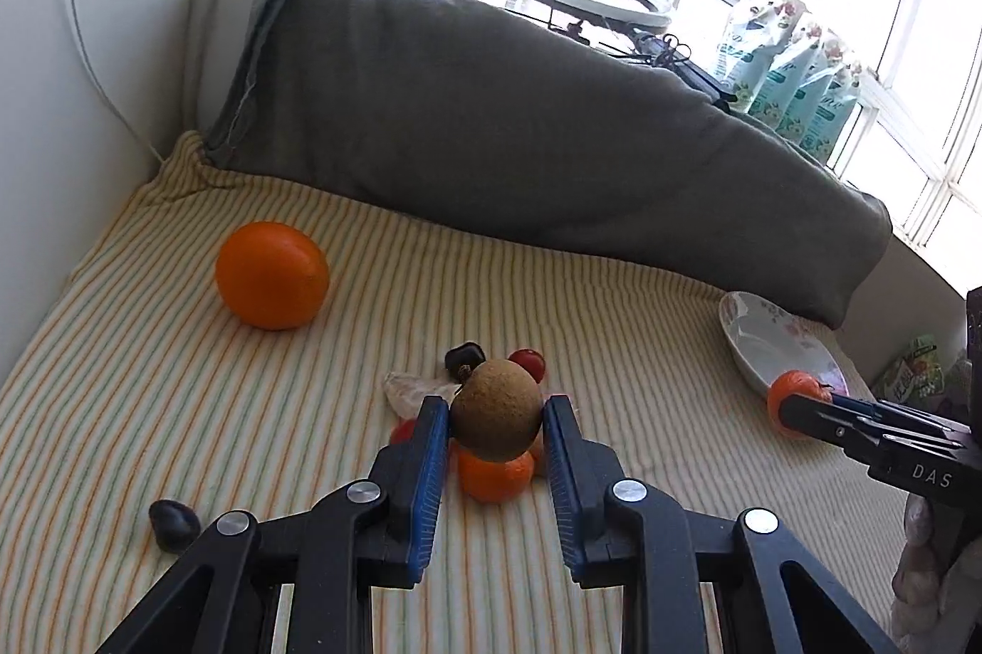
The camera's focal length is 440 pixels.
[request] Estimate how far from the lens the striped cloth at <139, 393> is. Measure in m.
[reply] 0.171
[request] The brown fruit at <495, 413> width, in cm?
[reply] 2.3
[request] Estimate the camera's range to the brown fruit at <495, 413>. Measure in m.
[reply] 0.108
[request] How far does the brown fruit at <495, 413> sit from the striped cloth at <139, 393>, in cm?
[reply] 20.2
